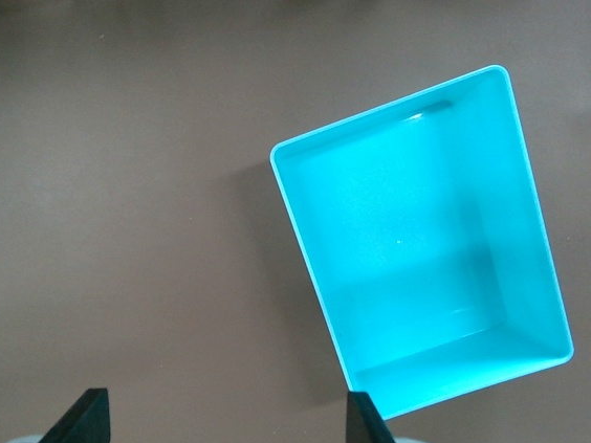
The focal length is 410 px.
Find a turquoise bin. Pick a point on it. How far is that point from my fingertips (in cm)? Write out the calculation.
Where the fingertips would meet: pixel (231, 400), depth ≈ 16.4 cm
Turquoise bin: pixel (410, 196), depth ≈ 50.3 cm
Forward = object depth - fingertip depth = 50.3 - 16.4 = 33.9 cm
Right of the fingertips ≈ 20.0 cm
Down from the fingertips ≈ -13.0 cm
Straight-line distance = sqrt(forward^2 + right^2 + down^2) = sqrt(33.9^2 + 20.0^2 + (-13.0)^2) = 41.5 cm
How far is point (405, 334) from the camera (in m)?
0.533
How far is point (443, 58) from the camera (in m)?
0.477
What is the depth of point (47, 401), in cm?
55.6
